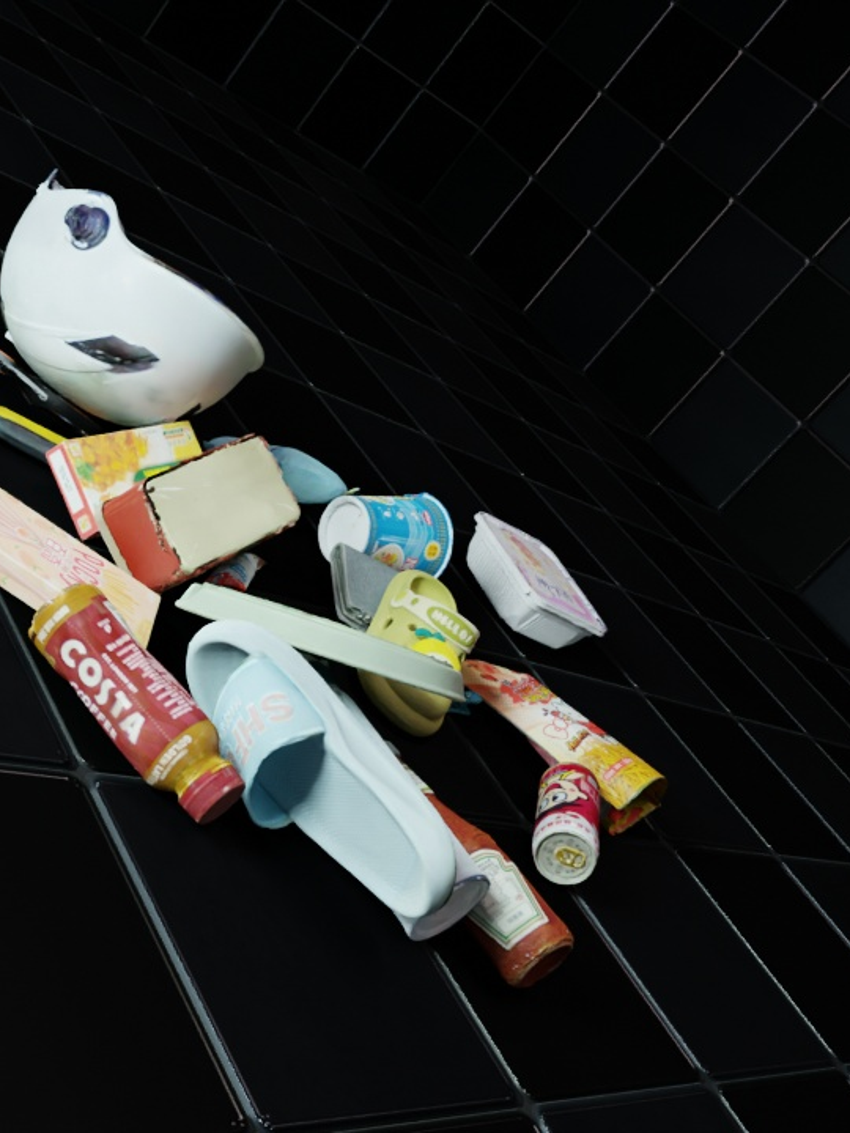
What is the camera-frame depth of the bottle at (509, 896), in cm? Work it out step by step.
Opposite edges: (399, 756), (544, 978)
True size across the line of sight ≈ 19.3 cm
Size in pixels = √((544 − 399)² + (978 − 756)²) = 265 px
Focal length ≈ 1440 px
Depth = focal length × true size / size in pixels = 1440 × 19.3 / 265 = 104.9 cm
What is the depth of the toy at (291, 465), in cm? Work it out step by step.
Opposite edges: (219, 436), (331, 501)
True size across the line of sight ≈ 12.9 cm
Size in pixels = √((331 − 219)² + (501 − 436)²) = 129 px
Depth = focal length × true size / size in pixels = 1440 × 12.9 / 129 = 144.0 cm
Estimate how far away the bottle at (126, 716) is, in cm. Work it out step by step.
Opposite edges: (53, 598), (226, 811)
True size across the line of sight ≈ 17.8 cm
Size in pixels = √((226 − 53)² + (811 − 598)²) = 274 px
Depth = focal length × true size / size in pixels = 1440 × 17.8 / 274 = 93.5 cm
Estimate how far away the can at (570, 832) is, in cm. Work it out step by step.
Opposite edges: (568, 763), (564, 886)
True size across the line of sight ≈ 10.4 cm
Size in pixels = √((568 − 564)² + (886 − 763)²) = 123 px
Depth = focal length × true size / size in pixels = 1440 × 10.4 / 123 = 121.8 cm
